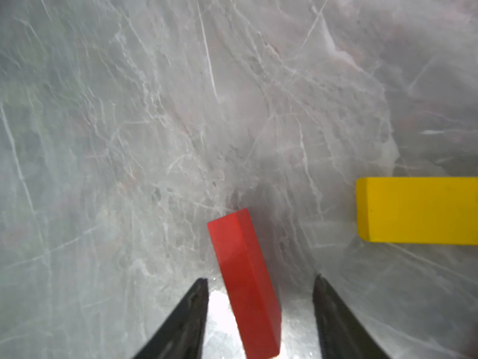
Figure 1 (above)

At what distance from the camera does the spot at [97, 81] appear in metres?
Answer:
That's 0.146m.
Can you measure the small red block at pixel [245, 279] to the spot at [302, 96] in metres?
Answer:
0.100m
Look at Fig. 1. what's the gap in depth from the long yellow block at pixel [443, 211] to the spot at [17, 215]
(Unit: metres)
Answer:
Around 0.060m, I think.
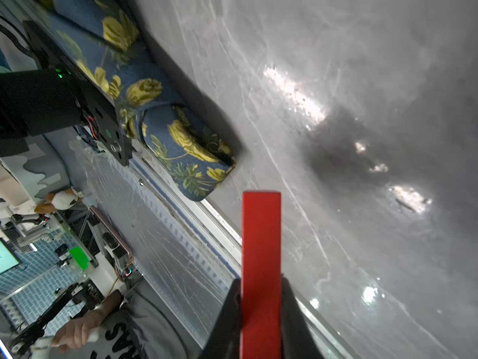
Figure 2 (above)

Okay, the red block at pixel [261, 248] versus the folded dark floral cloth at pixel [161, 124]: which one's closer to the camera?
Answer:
The red block is closer to the camera.
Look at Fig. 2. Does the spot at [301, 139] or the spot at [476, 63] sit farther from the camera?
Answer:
The spot at [301, 139], I'd say.
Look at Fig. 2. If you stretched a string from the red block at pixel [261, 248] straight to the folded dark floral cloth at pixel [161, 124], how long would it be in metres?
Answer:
That's roughly 0.106m.
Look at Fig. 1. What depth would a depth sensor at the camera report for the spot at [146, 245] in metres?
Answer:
The depth is 0.131m.
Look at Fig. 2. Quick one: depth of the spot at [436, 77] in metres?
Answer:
It's about 0.066m away.
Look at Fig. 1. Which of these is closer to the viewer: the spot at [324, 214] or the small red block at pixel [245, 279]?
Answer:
It's the small red block at pixel [245, 279].
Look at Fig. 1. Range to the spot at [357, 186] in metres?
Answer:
Somewhere near 0.108m.
